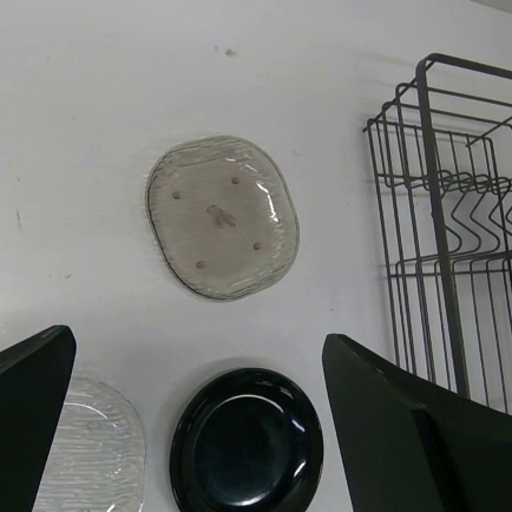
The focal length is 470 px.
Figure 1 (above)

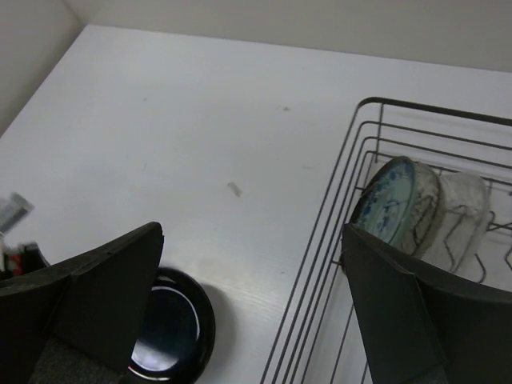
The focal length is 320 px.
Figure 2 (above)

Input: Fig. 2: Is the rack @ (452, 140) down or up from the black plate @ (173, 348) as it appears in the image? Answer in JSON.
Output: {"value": "up"}
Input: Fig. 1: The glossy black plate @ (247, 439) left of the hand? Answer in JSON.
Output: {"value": false}
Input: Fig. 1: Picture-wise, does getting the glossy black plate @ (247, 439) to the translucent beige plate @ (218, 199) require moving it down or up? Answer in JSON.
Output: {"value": "up"}
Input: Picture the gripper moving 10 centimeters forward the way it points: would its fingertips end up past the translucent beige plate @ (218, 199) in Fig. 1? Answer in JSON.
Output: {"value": false}
